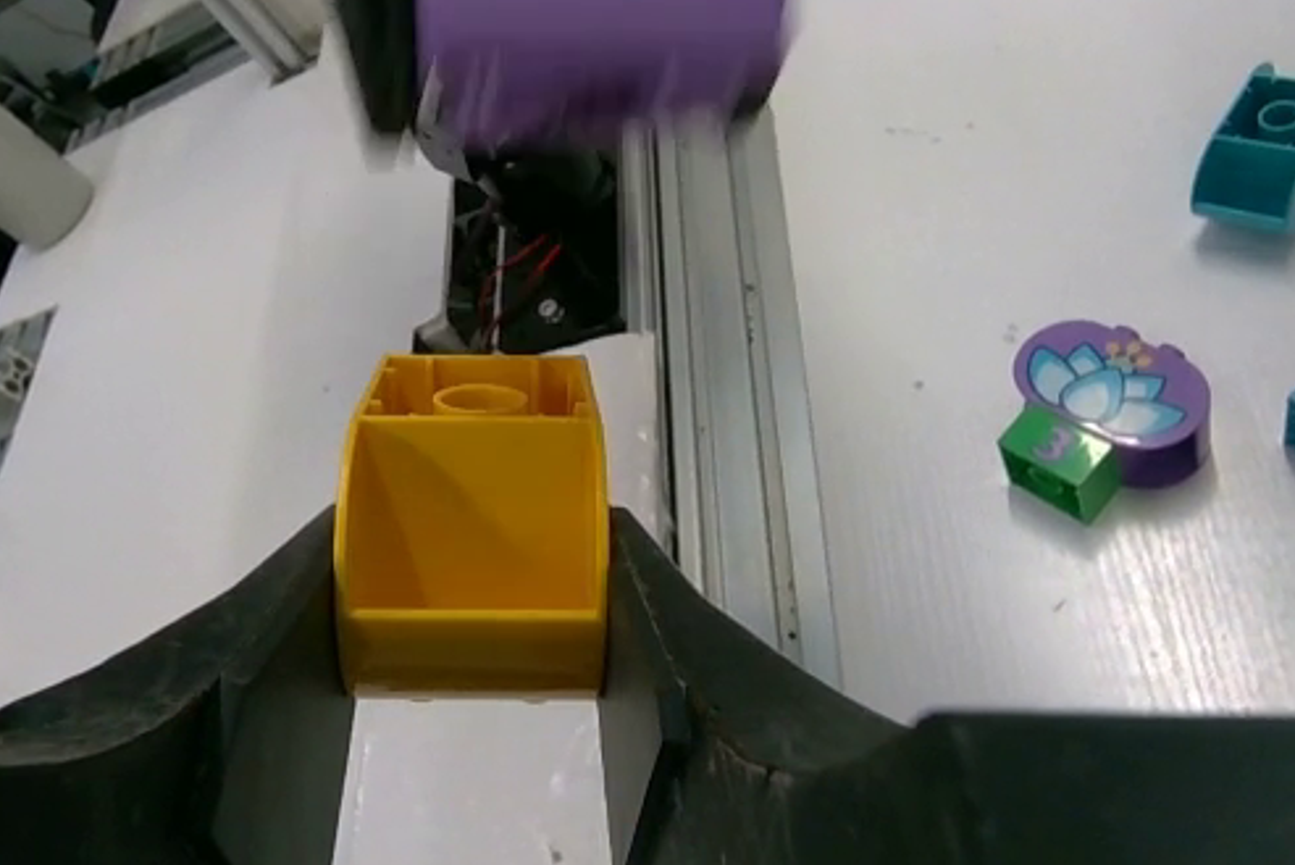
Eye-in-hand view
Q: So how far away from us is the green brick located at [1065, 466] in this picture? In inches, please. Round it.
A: 13
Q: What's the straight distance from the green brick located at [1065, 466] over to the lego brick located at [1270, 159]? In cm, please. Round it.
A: 13
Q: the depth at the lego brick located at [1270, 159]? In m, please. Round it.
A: 0.35
